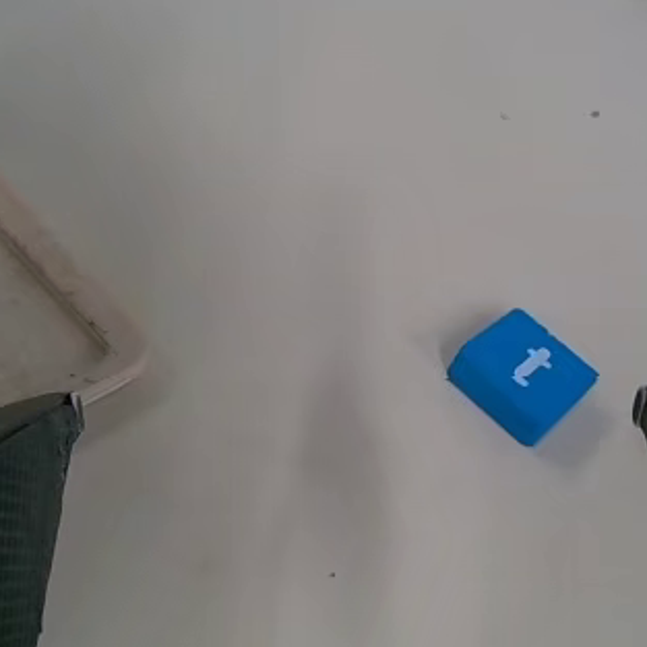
(1) How wide does the hand have to open to take the blue block at (526,379)? Tell me briefly.
Solution: Around 0.03m across.
